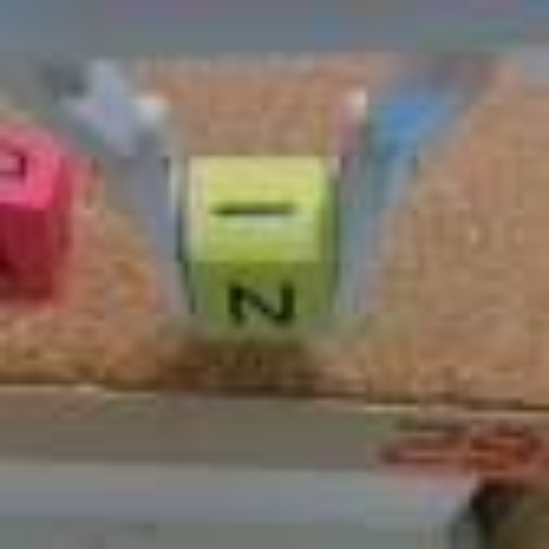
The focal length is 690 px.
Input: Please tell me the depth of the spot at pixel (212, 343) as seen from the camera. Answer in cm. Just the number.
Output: 22.0
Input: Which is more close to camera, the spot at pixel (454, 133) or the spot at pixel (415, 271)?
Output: spot at pixel (415, 271)
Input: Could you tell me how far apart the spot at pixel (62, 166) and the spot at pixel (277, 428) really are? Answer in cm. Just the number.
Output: 10.7
